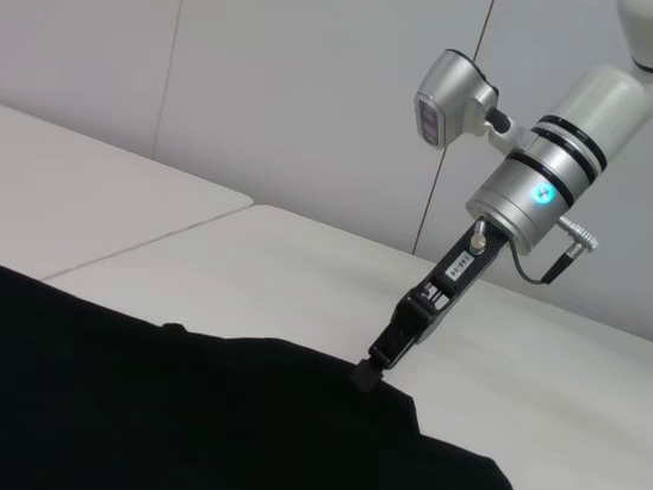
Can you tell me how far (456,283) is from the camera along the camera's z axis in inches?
17.99

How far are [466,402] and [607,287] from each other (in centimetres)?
33.2

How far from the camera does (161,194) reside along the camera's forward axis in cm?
80.2

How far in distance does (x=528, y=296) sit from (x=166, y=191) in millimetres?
423

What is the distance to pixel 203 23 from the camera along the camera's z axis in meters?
0.86

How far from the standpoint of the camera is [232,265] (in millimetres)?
662

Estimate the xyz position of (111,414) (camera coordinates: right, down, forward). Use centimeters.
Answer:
(-11.7, 9.3, 40.0)

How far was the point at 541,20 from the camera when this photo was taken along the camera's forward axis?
0.74m

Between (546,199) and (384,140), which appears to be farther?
(384,140)

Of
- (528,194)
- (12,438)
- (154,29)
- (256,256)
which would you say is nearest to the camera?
(12,438)

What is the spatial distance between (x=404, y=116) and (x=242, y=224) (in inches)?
8.56

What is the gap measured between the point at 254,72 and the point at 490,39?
27.2 cm

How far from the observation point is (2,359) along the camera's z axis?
1.395ft

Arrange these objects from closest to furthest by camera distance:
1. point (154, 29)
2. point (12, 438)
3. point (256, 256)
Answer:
point (12, 438)
point (256, 256)
point (154, 29)

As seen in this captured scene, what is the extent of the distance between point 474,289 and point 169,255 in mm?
325

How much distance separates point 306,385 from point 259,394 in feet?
0.12

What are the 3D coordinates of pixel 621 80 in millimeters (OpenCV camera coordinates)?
(188, -105, 465)

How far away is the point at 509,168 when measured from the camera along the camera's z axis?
46.9 cm

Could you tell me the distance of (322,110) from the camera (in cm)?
83.9

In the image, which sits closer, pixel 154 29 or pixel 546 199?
pixel 546 199

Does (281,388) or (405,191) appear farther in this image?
(405,191)

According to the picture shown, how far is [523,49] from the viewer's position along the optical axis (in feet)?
2.47

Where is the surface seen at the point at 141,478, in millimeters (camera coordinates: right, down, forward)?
(-91, 114, 359)
